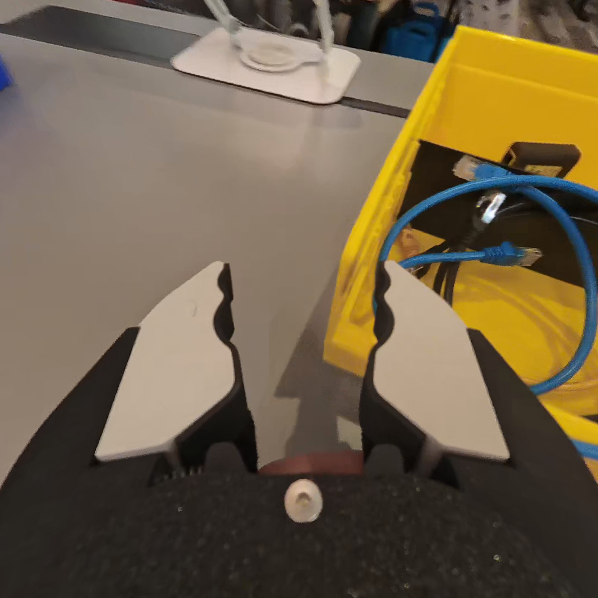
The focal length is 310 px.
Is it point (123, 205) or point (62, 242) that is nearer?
point (62, 242)

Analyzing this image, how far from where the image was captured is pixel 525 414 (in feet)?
0.219

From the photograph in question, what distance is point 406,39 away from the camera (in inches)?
62.57

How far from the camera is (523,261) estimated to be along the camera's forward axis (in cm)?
20.7

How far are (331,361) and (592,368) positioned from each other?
18.1 centimetres

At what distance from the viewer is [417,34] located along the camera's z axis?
5.132 feet

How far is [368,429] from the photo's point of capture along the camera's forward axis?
0.258 feet

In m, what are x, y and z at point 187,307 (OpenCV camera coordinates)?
(-0.034, 0.002, 0.097)

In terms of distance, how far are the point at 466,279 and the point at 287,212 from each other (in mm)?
157

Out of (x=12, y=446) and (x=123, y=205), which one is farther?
(x=123, y=205)

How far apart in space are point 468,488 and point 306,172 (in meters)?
0.294

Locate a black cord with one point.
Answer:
(453,276)

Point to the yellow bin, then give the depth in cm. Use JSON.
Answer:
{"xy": [457, 108], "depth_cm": 29.0}

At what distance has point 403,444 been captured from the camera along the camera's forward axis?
68 mm

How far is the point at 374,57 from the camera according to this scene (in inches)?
17.67

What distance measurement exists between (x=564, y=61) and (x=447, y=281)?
0.714 ft

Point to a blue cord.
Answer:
[573, 236]

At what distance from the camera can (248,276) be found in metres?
0.234

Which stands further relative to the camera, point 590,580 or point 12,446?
point 12,446

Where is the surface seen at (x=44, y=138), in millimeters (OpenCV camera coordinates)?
(-248, -158, 304)
